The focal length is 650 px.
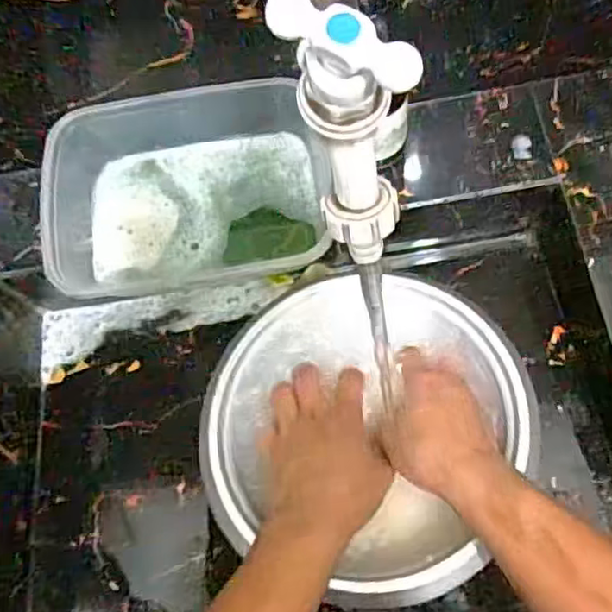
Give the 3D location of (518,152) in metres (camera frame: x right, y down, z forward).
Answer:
(0.200, -0.145, 0.591)

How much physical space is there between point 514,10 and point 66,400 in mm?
571

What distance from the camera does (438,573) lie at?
0.465 m

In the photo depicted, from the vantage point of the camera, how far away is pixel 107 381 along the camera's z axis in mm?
700

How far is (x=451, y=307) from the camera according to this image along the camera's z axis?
21.28 inches

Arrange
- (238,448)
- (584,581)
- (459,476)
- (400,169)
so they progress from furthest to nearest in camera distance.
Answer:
(400,169), (238,448), (459,476), (584,581)

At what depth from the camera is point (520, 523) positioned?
380mm

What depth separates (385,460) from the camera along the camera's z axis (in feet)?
1.626

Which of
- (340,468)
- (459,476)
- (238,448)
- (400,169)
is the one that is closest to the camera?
(459,476)

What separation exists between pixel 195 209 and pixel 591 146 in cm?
37.0

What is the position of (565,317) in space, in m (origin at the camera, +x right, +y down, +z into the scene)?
(0.260, 0.011, 0.635)

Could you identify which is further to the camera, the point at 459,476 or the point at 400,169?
the point at 400,169

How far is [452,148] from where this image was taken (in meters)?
0.601

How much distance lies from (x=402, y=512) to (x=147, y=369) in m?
0.308

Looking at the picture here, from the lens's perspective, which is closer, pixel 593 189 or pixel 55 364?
pixel 593 189

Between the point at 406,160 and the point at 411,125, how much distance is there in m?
0.036

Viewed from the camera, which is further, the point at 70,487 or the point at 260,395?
the point at 70,487

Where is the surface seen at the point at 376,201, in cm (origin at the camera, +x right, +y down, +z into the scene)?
(2.9, -4.3, 26.3)

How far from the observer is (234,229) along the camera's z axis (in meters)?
0.584

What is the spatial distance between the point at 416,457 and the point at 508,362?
0.380ft

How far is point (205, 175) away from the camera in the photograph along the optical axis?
0.605 m

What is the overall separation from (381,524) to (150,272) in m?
0.289

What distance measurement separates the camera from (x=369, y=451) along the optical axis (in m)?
0.497
